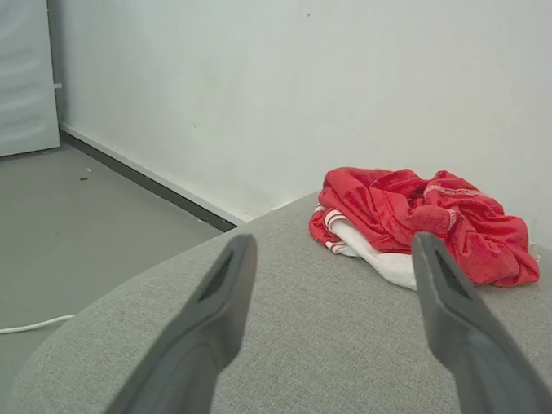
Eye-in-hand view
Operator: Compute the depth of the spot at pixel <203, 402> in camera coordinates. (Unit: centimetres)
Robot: 7.5 centimetres
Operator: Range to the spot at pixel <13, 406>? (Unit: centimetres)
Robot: 28.9 centimetres
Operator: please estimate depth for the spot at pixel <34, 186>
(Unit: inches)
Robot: 53.1 inches
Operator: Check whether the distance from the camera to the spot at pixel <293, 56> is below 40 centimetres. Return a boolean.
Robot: false
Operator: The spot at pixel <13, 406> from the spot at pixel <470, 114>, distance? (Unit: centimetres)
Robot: 66.8 centimetres
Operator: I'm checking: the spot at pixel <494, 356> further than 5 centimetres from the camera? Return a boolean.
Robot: true
